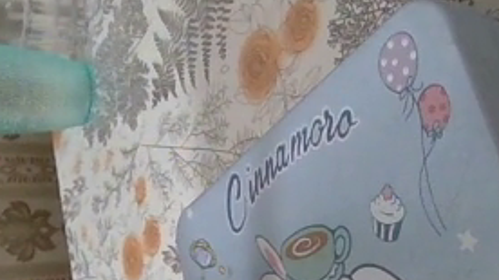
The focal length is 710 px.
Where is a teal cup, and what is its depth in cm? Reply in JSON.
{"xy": [20, 89], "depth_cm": 56.6}
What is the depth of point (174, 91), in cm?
48.6
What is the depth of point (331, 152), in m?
0.228
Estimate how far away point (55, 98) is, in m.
0.589
